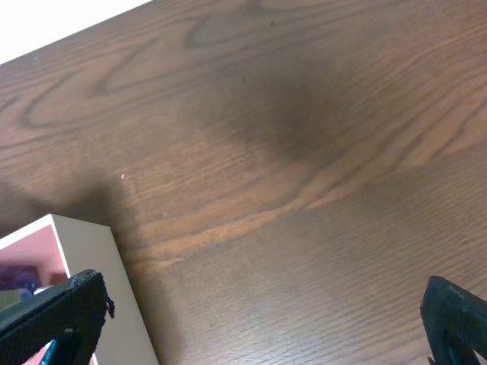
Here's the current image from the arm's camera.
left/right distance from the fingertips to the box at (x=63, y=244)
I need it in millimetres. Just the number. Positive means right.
-168
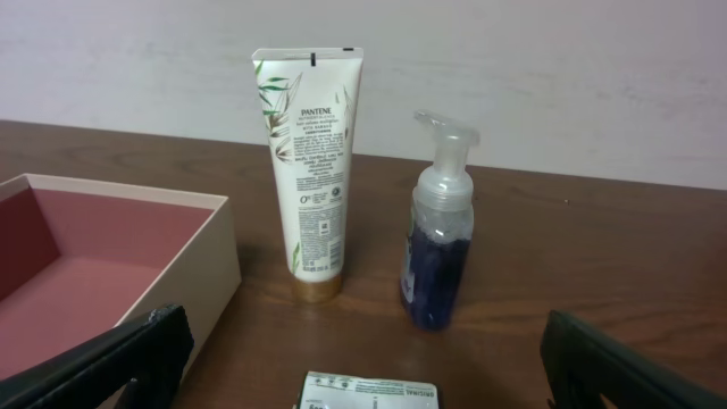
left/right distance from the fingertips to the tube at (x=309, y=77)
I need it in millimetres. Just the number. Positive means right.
-34
